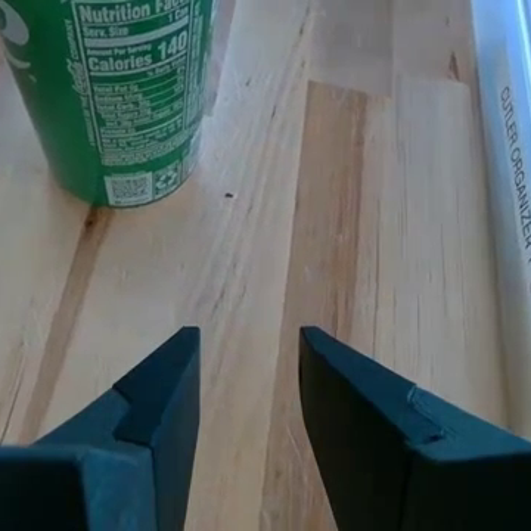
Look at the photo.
To aim at the green soda can near <117, 89>, where should the TCP go, across and up or down in cm? Format: JSON Count right and up as positive.
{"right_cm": -3.6, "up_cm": 5.5}

Robot, how far forward along the approach axis is the green soda can near <117, 89> from your fingertips in cm? Format: JSON
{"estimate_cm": 4.4}

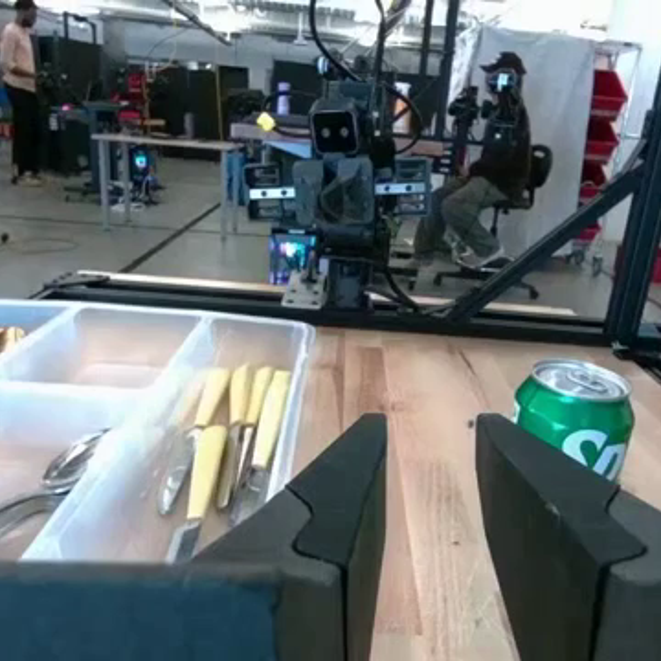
To aim at the knives near <210, 469>, where should the TCP go, across and up or down in cm? Format: JSON Count right and up as positive.
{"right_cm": -12.3, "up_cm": -16.1}

Robot, how far forward along the approach axis is the knives near <210, 469> from your fingertips in cm? Format: JSON
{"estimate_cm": 24.1}

